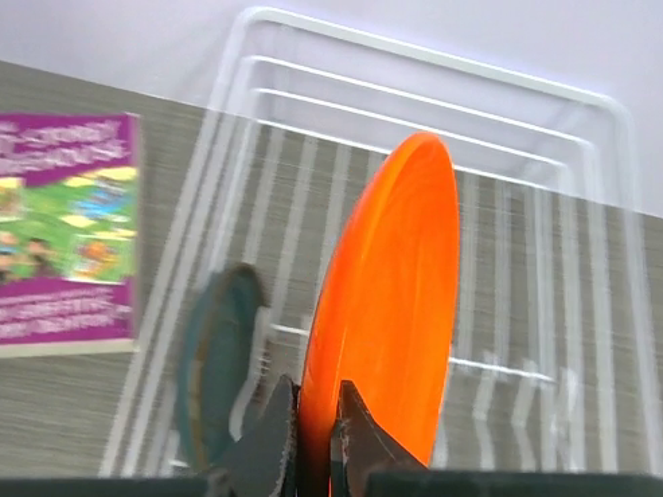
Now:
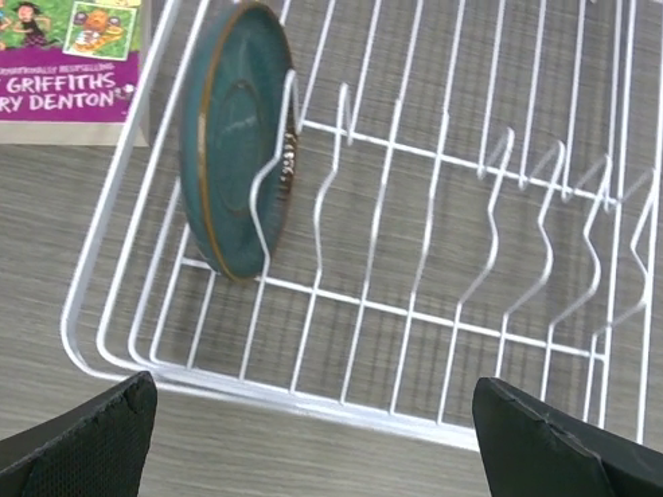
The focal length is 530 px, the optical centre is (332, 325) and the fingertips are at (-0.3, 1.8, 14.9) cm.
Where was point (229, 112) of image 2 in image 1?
[215, 348]
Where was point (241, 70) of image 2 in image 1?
[225, 313]
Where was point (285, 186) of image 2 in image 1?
[259, 389]
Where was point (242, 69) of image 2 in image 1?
[226, 311]
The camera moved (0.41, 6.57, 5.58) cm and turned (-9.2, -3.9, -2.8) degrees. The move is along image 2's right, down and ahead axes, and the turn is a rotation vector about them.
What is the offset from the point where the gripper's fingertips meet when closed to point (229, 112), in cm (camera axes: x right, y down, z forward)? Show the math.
Match in image 1: (215, 348)
Lens distortion: small
Without the rotation = (215, 348) rotated by (9.2, 3.9, 2.8) degrees = (253, 258)
Parallax in y = 258 - 112 = 146 px
Pixels from centre = 258 - 325 = -67 px
Depth = (focal length * move down - pixels from centre * move ahead) / parallax = (530 * 6.57 - (-67) * 5.58) / 146 = (3482.1 - (-373.86)) / 146 = 3855.96 / 146 = 26.4 cm
Right of the camera = (x - centre x) * depth / focal length = (229 - 332) * 26.4 / 530 = -5.1 cm
Down from the camera = (y - centre y) * depth / focal length = (112 - 325) * 26.4 / 530 = -10.6 cm
From the fingertips = (right, down, depth) - fingertips = (-5.1, -10.6, 26.4) - (-0.3, 1.8, 14.9) = (-4.8, -12.4, 11.5) cm
Would closing now pinch that exact spot? no
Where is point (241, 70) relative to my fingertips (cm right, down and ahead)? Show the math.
Match in image 1: (225, 313)
Lens distortion: small
Without the rotation = (225, 313) rotated by (9.2, 3.9, 2.8) degrees = (263, 223)
Parallax in y = 223 - 70 = 153 px
Pixels from centre = 223 - 325 = -102 px
Depth = (focal length * move down - pixels from centre * move ahead) / parallax = (530 * 6.57 - (-102) * 5.58) / 153 = (3482.1 - (-569.16)) / 153 = 4051.26 / 153 = 26.5 cm
Right of the camera: about -4.6 cm
Down from the camera: about -12.9 cm
From the fingertips = (right, down, depth) - fingertips = (-4.6, -12.9, 26.5) - (-0.3, 1.8, 14.9) = (-4.3, -14.7, 11.6) cm
Would closing now pinch that exact spot? no
